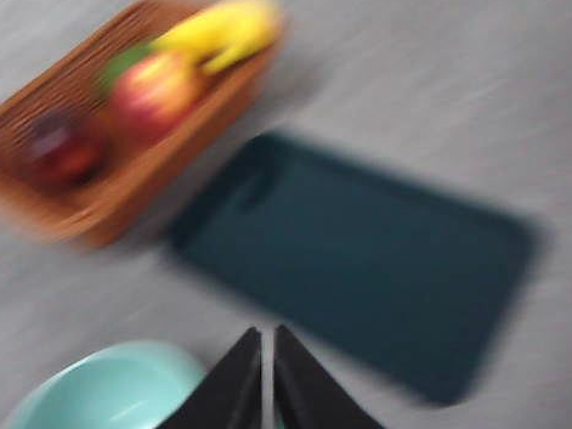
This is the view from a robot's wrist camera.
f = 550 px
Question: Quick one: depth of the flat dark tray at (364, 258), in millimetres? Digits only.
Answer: 417

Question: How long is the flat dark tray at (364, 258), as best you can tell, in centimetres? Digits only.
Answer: 26.3

